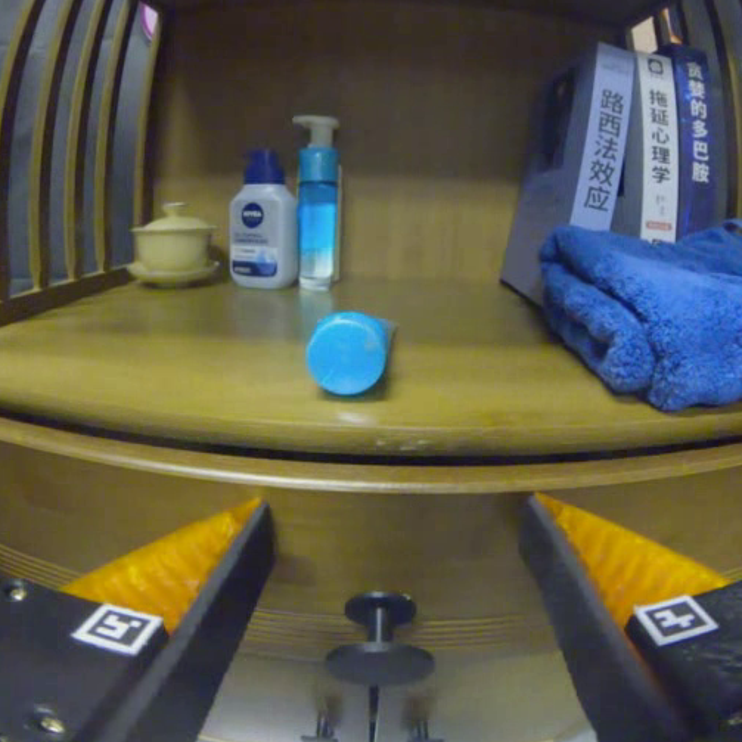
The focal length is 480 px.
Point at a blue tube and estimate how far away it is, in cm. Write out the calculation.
Position in the image: (350, 353)
Edge pixels: (305, 350), (389, 358)
Span in pixels = √((389 − 305)² + (358 − 350)²) = 84 px
True span ≈ 3.3 cm
Distance from the camera = focal length × true span / span in pixels = 480 × 3.3 / 84 = 18.9 cm
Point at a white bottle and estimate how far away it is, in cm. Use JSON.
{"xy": [261, 236], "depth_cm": 41.8}
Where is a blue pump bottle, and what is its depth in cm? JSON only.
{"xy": [317, 204], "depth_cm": 42.8}
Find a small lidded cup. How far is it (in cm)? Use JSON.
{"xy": [174, 241], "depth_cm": 40.2}
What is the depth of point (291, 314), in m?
0.334
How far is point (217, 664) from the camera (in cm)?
7.5
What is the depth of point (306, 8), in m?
0.432
